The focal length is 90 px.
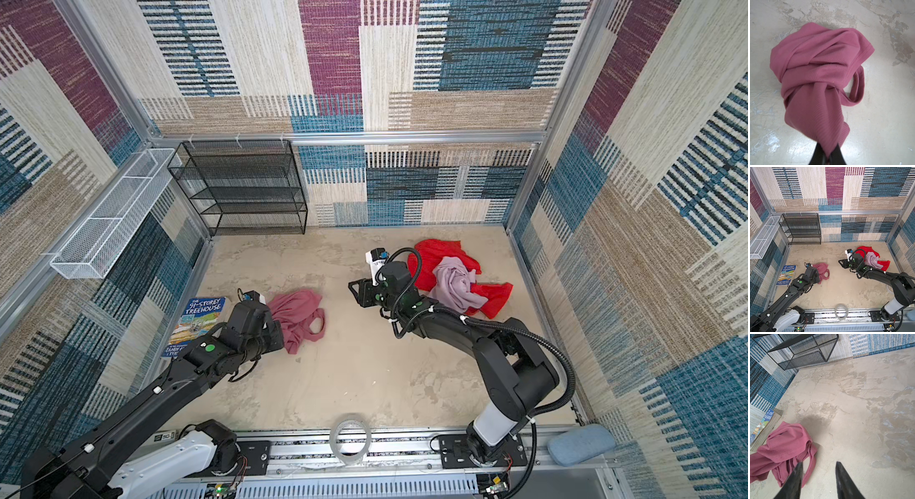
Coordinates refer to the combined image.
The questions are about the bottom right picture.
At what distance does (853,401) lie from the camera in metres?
0.308

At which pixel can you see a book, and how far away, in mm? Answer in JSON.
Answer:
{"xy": [763, 425], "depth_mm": 431}

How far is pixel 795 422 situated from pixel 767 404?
0.337 meters

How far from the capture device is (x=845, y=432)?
270 millimetres

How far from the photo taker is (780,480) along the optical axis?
0.835ft

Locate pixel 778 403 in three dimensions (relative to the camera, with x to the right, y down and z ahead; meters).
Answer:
(-0.334, -0.075, 0.531)

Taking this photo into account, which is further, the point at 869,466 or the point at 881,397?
the point at 881,397

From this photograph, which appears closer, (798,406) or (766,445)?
(766,445)

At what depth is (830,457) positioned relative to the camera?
0.254 m

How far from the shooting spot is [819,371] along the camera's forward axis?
1.604 feet

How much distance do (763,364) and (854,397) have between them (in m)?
0.571

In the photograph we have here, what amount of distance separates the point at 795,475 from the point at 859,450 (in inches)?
7.54

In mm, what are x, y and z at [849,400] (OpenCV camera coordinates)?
(54, -48, 315)

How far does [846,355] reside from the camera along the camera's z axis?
0.441 m

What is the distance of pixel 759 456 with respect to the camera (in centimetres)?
22.0

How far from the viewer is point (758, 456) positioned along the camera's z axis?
21.9 centimetres

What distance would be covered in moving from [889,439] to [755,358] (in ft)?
2.314
